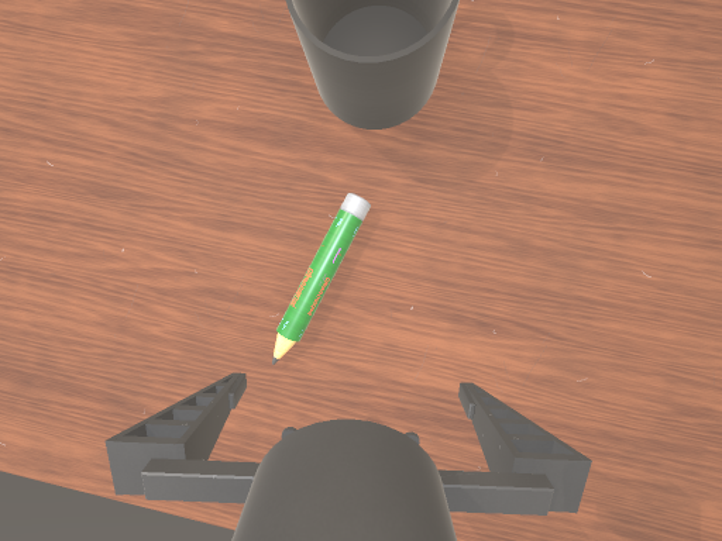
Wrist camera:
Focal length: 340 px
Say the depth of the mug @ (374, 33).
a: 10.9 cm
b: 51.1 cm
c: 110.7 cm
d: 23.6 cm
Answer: d: 23.6 cm
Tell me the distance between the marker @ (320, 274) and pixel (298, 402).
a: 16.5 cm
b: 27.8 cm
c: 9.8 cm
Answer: c: 9.8 cm
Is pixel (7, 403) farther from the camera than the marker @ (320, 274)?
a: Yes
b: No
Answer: a: Yes
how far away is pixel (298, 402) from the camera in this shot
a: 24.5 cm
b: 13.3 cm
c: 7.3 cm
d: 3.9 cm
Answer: a: 24.5 cm
